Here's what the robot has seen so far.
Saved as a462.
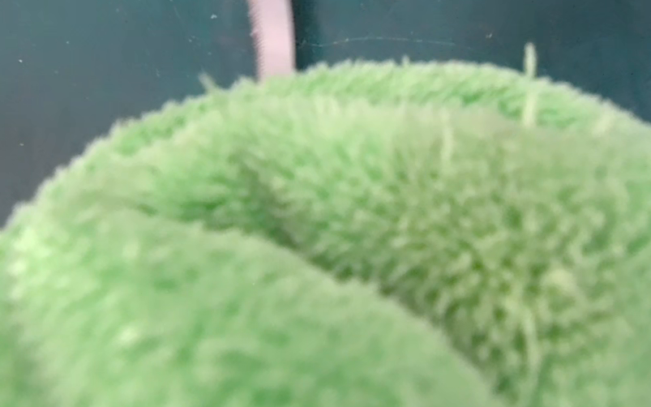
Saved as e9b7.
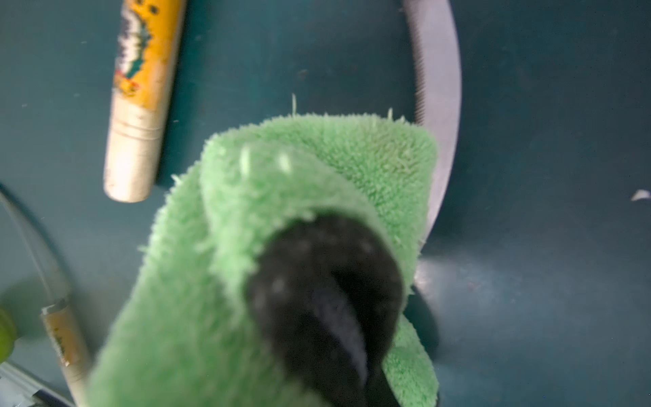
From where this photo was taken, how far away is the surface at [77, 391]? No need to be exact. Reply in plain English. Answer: I'd say 11 in.
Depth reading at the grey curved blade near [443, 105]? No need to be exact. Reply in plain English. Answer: The depth is 4 in.
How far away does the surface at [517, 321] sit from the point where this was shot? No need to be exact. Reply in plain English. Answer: Roughly 4 in from the viewpoint.
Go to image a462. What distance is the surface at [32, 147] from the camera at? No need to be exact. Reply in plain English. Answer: The depth is 11 in.
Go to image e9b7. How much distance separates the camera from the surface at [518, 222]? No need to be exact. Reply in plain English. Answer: Around 4 in.
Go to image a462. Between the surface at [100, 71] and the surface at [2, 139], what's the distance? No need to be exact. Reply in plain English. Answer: Approximately 3 in.
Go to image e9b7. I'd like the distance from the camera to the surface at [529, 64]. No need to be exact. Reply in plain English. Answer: The depth is 3 in.
